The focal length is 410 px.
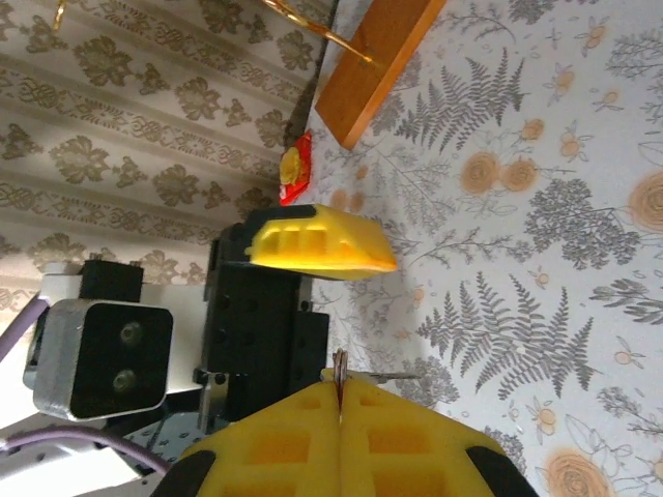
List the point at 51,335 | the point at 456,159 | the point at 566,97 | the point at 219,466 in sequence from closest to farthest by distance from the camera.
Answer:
the point at 219,466 < the point at 51,335 < the point at 566,97 < the point at 456,159

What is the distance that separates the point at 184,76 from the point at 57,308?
0.571 meters

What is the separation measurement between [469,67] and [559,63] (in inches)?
3.76

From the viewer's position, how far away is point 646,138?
0.886 ft

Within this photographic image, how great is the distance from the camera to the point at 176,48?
0.609m

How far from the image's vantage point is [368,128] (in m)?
0.524

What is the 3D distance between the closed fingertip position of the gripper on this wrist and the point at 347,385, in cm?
1.0

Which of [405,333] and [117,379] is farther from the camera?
[405,333]

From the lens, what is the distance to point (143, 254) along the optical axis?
637mm

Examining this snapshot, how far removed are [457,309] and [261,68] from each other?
1.760 ft

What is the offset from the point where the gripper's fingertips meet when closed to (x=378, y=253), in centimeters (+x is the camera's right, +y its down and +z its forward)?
(1.6, -3.4, 6.1)

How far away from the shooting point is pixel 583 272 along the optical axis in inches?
11.27

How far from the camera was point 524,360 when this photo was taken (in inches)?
12.16

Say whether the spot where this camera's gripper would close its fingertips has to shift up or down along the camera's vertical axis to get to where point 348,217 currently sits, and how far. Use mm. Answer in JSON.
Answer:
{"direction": "up", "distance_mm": 48}

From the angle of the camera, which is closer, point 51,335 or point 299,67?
point 51,335

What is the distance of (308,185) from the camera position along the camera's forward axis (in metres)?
0.618

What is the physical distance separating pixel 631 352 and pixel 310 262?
0.228 metres

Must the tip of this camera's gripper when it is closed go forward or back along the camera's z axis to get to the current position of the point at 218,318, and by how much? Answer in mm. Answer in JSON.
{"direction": "forward", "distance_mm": 91}

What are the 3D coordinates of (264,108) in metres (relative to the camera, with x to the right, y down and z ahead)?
(-0.122, -0.244, 0.702)

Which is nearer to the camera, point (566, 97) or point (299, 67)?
point (566, 97)

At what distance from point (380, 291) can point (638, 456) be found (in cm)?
25.8

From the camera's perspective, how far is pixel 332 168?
577 mm

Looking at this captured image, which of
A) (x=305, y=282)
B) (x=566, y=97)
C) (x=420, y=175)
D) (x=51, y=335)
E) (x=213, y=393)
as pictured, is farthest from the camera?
(x=420, y=175)

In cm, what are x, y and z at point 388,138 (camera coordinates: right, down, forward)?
(6.5, -13.2, 48.6)

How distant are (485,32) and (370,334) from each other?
333mm

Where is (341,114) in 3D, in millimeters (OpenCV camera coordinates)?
(9, -182, 549)

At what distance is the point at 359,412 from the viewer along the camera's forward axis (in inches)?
2.95
